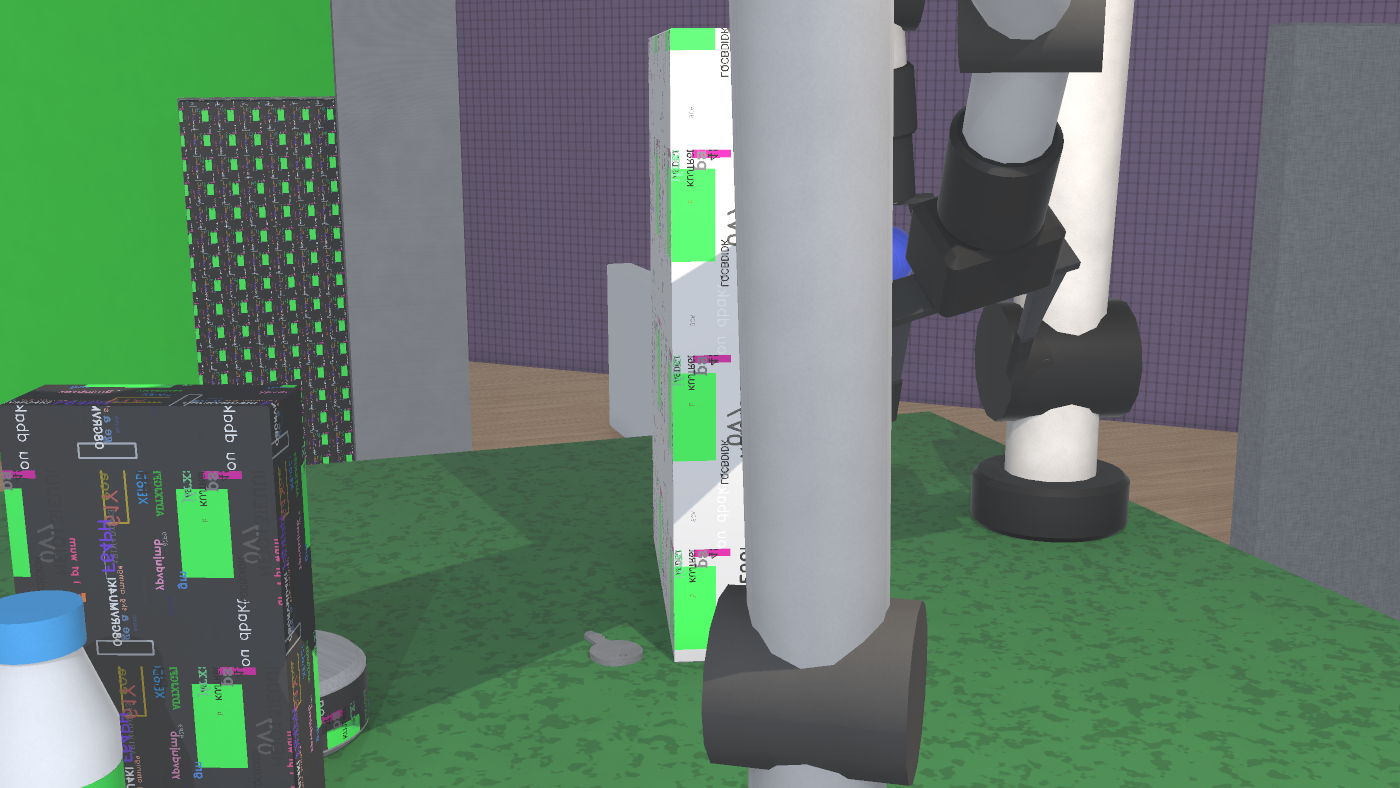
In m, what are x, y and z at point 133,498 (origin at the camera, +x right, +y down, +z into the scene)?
(-0.202, 0.037, 0.529)

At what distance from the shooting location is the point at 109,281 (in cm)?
390.2

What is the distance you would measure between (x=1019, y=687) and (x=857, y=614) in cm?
34.9

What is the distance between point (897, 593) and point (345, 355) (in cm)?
265.3

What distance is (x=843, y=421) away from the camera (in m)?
0.38

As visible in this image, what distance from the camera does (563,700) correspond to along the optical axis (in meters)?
0.71

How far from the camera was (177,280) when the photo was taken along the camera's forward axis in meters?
4.12

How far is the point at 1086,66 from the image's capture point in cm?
60.0

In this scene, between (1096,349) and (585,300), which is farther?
(585,300)

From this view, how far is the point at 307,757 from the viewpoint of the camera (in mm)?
568

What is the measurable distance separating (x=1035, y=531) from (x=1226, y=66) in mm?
3121

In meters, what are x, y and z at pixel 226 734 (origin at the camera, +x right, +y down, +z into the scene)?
(-0.175, 0.126, 0.548)

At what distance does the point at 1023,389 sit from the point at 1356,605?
22.7 cm

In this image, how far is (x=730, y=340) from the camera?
0.72 metres

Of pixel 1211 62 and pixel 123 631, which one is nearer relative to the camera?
pixel 123 631

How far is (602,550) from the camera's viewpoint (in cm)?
93.3

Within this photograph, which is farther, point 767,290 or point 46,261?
point 46,261
